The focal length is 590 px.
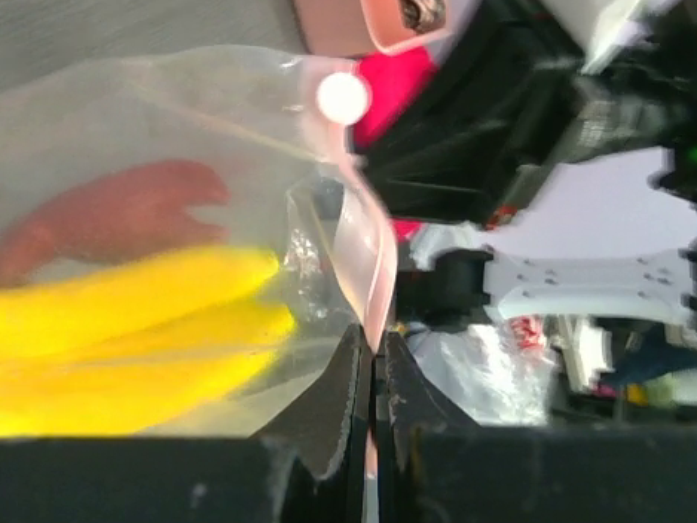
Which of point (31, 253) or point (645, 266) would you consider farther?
point (645, 266)

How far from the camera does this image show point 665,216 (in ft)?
2.653

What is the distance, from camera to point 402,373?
0.109 m

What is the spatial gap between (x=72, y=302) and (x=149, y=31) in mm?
337

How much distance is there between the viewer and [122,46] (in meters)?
0.423

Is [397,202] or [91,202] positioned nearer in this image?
[91,202]

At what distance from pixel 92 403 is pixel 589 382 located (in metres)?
1.608

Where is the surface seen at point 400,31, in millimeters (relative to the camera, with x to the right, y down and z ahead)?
(59, -257, 651)

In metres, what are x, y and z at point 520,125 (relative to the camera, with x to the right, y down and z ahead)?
(0.075, -0.059, 0.249)

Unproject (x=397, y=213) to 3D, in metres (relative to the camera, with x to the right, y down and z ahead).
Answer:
(0.025, -0.024, 0.291)

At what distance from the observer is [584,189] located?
84.0 cm

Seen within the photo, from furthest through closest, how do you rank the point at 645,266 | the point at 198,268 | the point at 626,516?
the point at 645,266 > the point at 198,268 > the point at 626,516

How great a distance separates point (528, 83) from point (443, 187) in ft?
0.224

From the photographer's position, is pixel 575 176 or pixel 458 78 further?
pixel 575 176

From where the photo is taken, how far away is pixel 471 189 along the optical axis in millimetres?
283

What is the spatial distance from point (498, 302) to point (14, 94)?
446 mm

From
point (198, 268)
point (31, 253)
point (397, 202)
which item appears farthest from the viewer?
point (397, 202)

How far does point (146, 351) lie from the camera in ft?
0.534

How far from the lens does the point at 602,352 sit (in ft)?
5.159

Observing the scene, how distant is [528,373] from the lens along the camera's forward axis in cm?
101.3

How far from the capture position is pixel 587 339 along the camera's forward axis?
60.46 inches

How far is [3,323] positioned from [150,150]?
10.2 cm

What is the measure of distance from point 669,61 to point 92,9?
14.20 inches
